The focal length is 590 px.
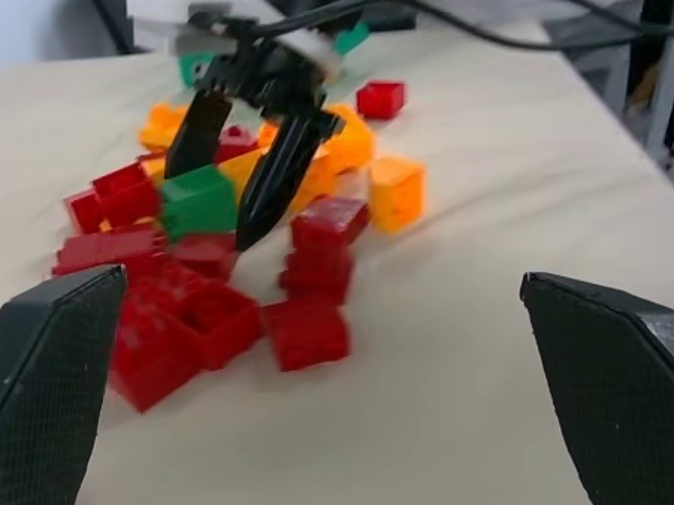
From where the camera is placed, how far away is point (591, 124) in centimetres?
46.3

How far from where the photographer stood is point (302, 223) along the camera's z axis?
316mm

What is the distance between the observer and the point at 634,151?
0.419 meters

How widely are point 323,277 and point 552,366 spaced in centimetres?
20.6

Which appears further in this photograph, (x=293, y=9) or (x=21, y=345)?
(x=293, y=9)

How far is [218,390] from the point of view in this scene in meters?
0.252

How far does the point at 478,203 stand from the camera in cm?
37.1

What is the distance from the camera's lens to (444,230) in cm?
34.8

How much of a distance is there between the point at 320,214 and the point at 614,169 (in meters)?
0.208

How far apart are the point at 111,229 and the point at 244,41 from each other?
12.2 cm

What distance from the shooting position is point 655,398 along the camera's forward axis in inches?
2.84

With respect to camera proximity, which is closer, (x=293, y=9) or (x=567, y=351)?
(x=567, y=351)

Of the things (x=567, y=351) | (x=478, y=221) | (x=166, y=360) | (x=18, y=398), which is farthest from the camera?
(x=478, y=221)

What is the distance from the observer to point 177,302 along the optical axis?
0.265 m

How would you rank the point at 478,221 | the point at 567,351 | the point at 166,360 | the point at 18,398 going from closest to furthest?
the point at 18,398 < the point at 567,351 < the point at 166,360 < the point at 478,221

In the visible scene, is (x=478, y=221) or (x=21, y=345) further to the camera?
(x=478, y=221)

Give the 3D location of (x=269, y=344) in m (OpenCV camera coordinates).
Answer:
(-0.031, 0.043, 0.272)

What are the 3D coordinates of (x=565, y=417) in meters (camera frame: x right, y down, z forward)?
(0.034, 0.025, 0.091)

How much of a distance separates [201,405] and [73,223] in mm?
172

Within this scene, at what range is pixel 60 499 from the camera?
0.070 m

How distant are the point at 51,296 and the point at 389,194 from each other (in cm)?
27.2

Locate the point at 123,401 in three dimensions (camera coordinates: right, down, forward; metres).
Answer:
(-0.093, 0.065, 0.248)
